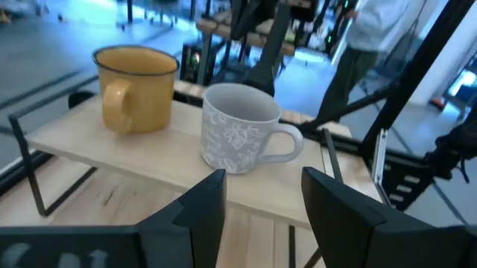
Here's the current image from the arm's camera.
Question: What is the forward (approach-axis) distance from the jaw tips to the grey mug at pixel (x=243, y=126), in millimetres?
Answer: Around 164mm

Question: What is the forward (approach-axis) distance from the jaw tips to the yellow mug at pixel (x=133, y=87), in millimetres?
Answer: Around 206mm

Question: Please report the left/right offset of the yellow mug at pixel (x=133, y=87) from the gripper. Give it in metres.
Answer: Left by 0.144m

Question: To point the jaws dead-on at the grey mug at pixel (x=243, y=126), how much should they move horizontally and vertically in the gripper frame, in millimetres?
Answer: Left by 8mm, down by 27mm

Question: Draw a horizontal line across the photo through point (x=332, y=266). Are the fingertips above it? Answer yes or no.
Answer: Yes

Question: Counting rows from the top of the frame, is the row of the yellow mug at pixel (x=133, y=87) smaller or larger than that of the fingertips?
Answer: Smaller

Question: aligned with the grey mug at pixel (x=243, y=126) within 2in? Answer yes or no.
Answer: Yes

